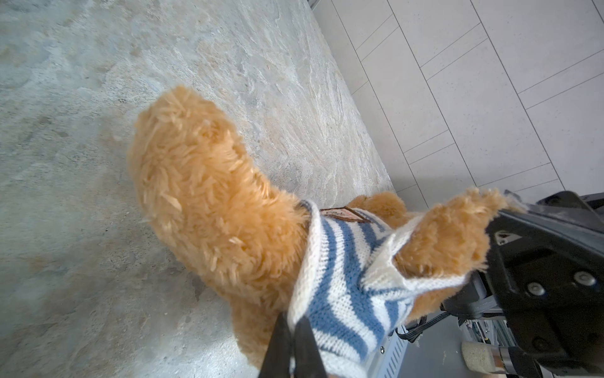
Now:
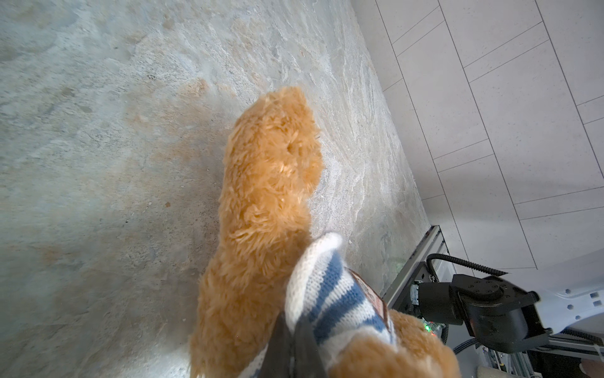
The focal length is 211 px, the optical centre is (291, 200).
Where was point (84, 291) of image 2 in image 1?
[70, 293]
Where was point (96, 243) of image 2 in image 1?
[79, 251]
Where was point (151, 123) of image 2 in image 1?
[124, 142]
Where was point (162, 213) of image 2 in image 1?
[140, 221]
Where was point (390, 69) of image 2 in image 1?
[356, 73]
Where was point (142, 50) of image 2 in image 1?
[111, 77]
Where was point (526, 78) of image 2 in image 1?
[473, 73]
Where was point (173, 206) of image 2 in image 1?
hidden
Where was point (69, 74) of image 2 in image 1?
[45, 104]
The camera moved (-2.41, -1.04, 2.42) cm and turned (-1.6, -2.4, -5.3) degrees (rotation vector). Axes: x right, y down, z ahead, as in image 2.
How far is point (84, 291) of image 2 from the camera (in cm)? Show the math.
In image 1: (70, 293)
Lens distortion: small, but non-square pixels can throw off triangulation
Depth by eye ≈ 12.9 cm
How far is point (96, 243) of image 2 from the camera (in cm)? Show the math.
In image 1: (79, 251)
Lens distortion: small
Without the rotation = (79, 251) rotated by (1.6, 2.4, 5.3) degrees = (94, 224)
Disparity in y = 224 - 243 = -19 px
Pixels from centre = 224 - 200 = 24 px
Depth = (focal length × move down - pixels from centre × move ahead) / disparity = (211 × (-1.04) - 24 × 2.42) / (-19) = (-219.44 - 58.08) / (-19) = -277.52 / (-19) = 14.6 cm
